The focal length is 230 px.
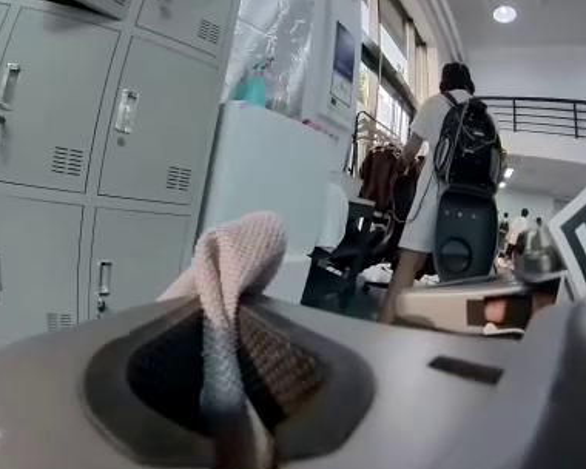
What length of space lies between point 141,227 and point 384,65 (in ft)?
13.347

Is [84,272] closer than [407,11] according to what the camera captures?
Yes

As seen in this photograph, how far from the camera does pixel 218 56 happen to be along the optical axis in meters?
0.510

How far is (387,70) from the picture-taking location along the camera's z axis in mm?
3166

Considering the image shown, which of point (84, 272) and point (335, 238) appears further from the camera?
point (335, 238)

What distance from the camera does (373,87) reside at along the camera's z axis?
9.619 feet

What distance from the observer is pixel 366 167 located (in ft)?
8.530

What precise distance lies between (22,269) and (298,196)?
867mm

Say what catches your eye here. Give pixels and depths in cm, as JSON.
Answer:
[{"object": "locker doors", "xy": [56, 104], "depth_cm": 26.2}]

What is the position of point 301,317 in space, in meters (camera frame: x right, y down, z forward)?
(0.004, 0.033, 0.097)

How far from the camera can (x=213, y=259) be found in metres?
0.101

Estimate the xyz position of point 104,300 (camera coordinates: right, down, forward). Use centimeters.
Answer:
(-47.5, 20.1, 48.4)

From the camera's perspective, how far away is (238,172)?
24.79 inches

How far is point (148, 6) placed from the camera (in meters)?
0.317

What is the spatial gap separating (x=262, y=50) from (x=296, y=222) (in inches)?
26.41

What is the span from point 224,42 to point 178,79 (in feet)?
0.662

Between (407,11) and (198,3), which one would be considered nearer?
(198,3)

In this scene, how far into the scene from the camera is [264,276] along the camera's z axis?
11.3 cm
